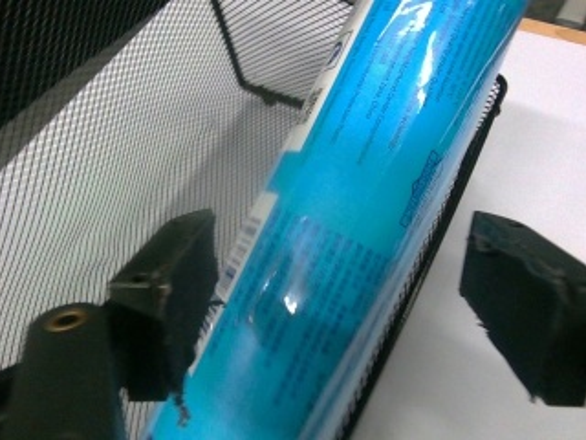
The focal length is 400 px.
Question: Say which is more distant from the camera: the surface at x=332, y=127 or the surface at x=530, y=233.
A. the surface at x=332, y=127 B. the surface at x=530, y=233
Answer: A. the surface at x=332, y=127

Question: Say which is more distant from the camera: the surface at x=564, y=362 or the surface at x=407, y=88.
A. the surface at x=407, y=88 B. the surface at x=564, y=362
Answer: A. the surface at x=407, y=88

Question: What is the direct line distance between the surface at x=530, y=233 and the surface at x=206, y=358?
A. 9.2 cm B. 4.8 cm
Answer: A. 9.2 cm

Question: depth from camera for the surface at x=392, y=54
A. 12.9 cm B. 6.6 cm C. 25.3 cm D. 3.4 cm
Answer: A. 12.9 cm

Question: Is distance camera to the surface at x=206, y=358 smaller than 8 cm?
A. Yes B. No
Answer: B. No

